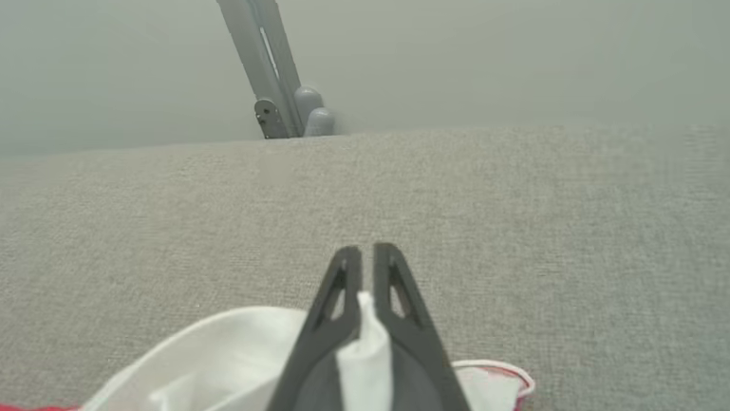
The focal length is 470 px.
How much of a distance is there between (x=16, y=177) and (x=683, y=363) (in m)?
0.48

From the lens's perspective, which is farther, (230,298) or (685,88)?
(685,88)

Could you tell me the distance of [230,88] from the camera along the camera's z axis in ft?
2.27

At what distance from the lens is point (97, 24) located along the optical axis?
2.119ft

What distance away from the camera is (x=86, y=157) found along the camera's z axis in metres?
0.40

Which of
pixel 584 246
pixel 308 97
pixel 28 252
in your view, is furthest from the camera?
pixel 308 97

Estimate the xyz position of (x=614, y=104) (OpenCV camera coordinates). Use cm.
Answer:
(32.9, -13.2, 62.7)

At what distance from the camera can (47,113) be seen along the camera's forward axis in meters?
0.77

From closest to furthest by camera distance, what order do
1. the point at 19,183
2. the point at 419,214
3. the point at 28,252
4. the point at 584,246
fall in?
the point at 584,246 → the point at 419,214 → the point at 28,252 → the point at 19,183

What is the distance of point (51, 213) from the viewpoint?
33.4 centimetres

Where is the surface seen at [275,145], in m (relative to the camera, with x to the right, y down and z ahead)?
(-0.070, -0.047, 0.368)

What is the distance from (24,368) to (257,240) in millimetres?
136

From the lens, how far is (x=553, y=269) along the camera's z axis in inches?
8.91

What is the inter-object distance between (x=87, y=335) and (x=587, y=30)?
0.60 meters

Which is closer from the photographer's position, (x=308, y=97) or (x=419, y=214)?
(x=419, y=214)

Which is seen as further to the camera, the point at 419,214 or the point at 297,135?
the point at 297,135

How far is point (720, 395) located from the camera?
174mm

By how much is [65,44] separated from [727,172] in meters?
0.80

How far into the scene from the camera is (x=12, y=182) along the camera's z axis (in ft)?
1.26

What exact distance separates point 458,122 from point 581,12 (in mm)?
204

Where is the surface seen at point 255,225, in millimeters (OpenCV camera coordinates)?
(-67, 12, 284)

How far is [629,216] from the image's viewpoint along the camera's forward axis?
0.806ft

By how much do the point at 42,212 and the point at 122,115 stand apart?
18.42 inches
